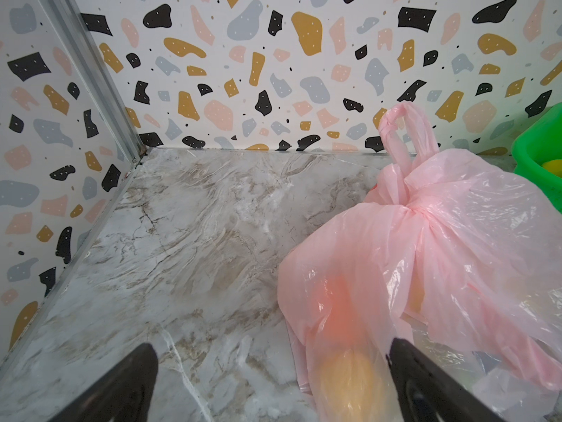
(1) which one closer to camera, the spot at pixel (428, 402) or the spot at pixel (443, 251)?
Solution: the spot at pixel (428, 402)
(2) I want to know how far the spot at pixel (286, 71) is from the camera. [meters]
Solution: 0.408 metres
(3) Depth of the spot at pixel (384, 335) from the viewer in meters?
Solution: 0.154 metres
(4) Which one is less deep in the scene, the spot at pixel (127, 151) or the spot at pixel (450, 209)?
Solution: the spot at pixel (450, 209)
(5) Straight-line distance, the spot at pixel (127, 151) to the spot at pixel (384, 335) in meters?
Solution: 0.541 metres
